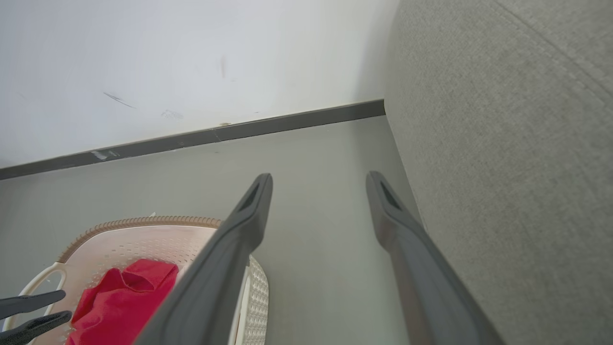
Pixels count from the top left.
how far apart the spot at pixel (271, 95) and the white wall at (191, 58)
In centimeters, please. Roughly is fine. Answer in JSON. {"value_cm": 16}
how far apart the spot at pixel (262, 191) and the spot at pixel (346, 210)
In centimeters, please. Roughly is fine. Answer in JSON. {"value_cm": 35}
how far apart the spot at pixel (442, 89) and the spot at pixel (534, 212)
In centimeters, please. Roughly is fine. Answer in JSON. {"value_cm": 11}
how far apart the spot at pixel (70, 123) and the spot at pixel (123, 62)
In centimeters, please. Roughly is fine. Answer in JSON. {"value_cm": 27}
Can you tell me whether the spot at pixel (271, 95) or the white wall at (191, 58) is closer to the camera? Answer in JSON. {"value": "white wall at (191, 58)"}
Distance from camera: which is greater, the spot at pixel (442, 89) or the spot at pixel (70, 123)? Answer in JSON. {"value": "spot at pixel (70, 123)"}
